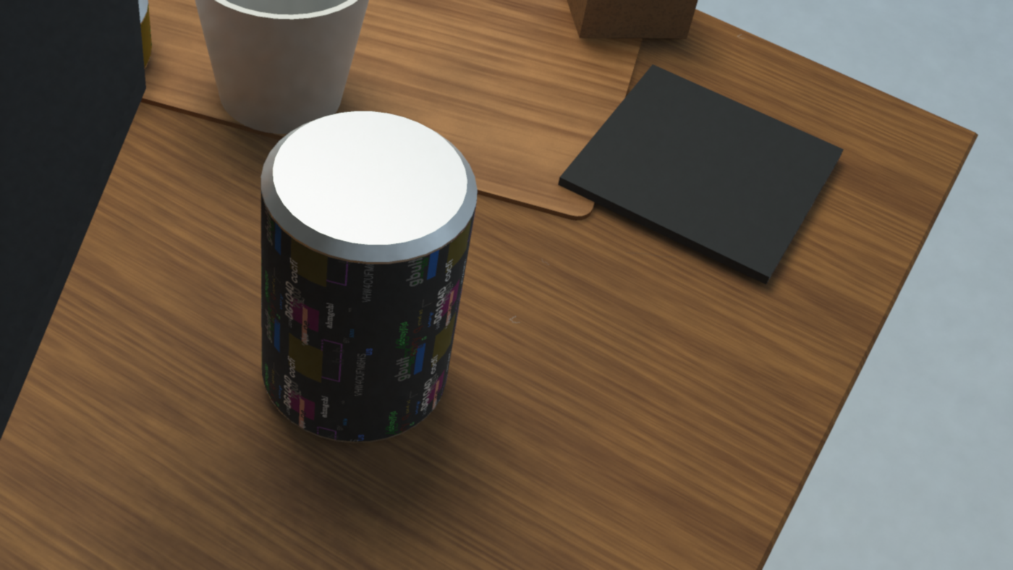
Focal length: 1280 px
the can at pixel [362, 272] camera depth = 41.7 cm.
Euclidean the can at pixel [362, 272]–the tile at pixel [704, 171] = 25.1 cm.
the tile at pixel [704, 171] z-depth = 61.7 cm.
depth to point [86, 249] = 54.0 cm.
